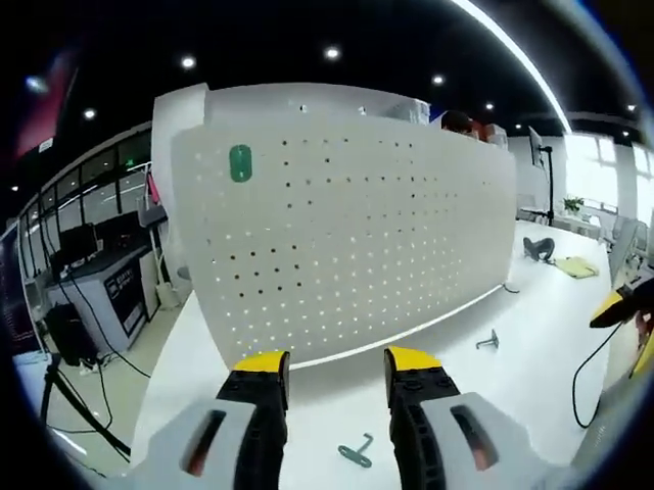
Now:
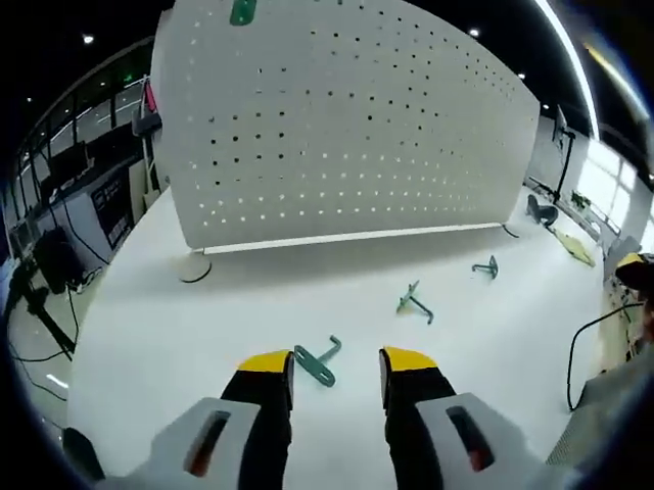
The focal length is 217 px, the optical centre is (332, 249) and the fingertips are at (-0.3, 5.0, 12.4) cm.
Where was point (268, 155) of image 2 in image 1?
[288, 285]
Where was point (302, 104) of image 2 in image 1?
[311, 237]
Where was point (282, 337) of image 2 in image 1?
[325, 441]
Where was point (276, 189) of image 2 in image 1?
[299, 312]
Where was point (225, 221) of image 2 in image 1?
[256, 340]
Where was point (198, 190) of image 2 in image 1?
[229, 316]
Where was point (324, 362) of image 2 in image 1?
[362, 452]
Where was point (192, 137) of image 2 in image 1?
[218, 273]
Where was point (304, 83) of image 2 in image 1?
[307, 218]
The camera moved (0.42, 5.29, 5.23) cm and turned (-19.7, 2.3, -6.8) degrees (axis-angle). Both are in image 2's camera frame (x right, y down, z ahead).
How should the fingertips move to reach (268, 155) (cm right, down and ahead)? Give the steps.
Match in image 1: (288, 285)
Lens distortion: too large to triangulate
Estimated depth ~ 22.2 cm
Right of the camera ~ -7.3 cm
Down from the camera ~ -10.7 cm
From the fingertips = (right, down, depth) - fingertips = (-7.3, -10.7, 22.2) - (-0.3, 5.0, 12.4) = (-7.0, -15.7, 9.8) cm
Between the fingers? no
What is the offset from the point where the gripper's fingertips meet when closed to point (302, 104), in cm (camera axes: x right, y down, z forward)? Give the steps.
Match in image 1: (311, 237)
Lens distortion: too large to triangulate
Estimated depth ~ 19.6 cm
Right of the camera ~ -3.2 cm
Down from the camera ~ -15.9 cm
From the fingertips = (right, down, depth) - fingertips = (-3.2, -15.9, 19.6) - (-0.3, 5.0, 12.4) = (-2.9, -20.9, 7.2) cm
Between the fingers? no
